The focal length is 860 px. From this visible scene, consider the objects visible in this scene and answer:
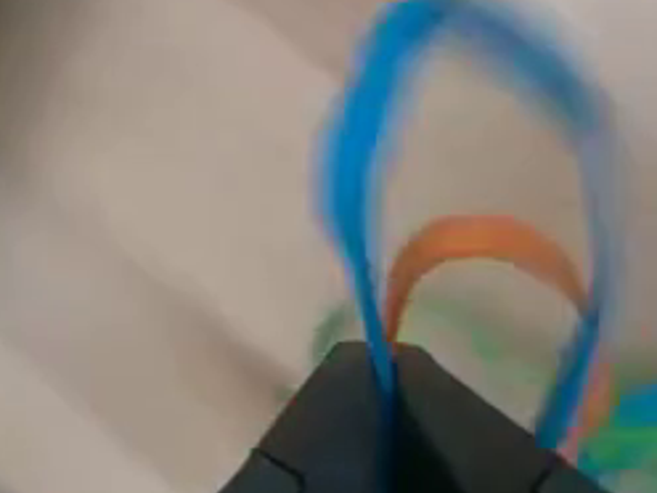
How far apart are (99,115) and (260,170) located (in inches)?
1.80

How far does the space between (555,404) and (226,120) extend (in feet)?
0.320

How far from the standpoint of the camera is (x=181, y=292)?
214mm

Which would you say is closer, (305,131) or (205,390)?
(305,131)

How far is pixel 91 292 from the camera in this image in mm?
223

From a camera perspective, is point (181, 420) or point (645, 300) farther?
point (181, 420)

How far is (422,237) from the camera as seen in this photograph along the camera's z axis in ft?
0.624

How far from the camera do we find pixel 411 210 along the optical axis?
19.0 centimetres

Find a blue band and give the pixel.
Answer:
[366, 147]

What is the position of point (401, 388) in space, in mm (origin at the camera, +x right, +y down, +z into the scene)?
(8, 15, 91)

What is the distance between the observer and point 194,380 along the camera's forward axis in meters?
0.218

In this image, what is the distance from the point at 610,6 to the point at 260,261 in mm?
95

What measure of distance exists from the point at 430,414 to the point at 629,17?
0.115m

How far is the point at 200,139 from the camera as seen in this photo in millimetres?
204

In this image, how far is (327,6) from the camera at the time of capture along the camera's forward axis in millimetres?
188

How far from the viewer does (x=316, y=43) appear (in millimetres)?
190

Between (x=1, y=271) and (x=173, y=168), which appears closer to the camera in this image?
(x=173, y=168)

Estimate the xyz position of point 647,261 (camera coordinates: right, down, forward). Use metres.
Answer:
(0.065, 0.003, 0.176)
